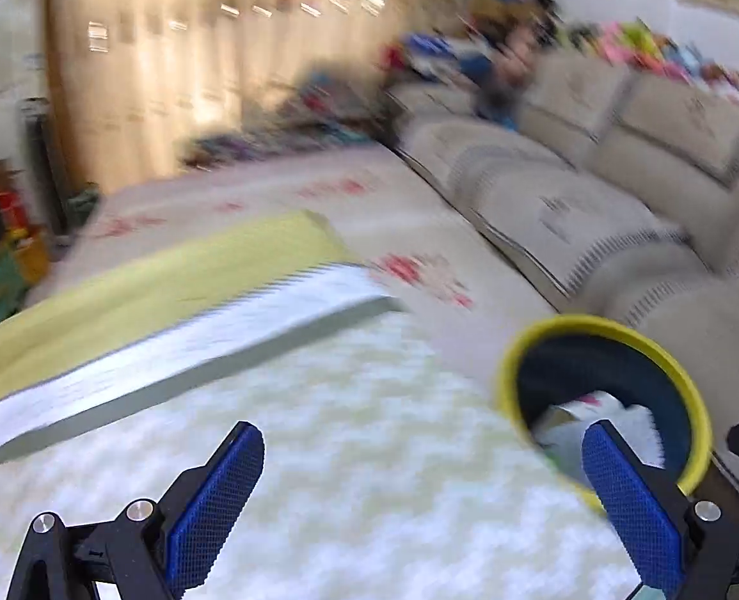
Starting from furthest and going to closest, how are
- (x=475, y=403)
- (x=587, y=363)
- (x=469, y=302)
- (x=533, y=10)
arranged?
(x=533, y=10) > (x=469, y=302) > (x=587, y=363) > (x=475, y=403)

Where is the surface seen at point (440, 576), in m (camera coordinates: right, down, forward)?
(0.032, 0.141, 0.163)

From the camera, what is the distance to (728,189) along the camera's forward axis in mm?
862

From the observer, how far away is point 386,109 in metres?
2.225

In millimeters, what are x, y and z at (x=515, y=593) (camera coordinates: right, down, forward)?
(70, 152, 151)

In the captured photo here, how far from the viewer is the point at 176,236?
1.506m

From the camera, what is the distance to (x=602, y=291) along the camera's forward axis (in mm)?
881

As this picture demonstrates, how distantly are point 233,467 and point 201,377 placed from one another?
196mm

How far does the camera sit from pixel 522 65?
1824mm

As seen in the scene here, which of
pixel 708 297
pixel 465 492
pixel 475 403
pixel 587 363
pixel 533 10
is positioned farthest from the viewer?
pixel 533 10

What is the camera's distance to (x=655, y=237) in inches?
36.23

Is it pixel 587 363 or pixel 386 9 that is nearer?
pixel 587 363

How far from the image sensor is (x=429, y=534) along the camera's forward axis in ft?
0.599

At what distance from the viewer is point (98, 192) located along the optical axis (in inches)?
84.96

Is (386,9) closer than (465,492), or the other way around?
(465,492)

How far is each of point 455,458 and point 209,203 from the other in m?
1.821

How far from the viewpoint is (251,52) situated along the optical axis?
7.126 ft

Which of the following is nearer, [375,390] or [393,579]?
[393,579]

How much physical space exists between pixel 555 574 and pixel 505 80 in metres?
2.341

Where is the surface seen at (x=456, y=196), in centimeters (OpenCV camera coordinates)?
(34.3, -42.3, 152.6)

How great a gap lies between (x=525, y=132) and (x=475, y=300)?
1.192m

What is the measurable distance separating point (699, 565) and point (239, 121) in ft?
9.538

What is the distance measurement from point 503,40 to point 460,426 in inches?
98.61
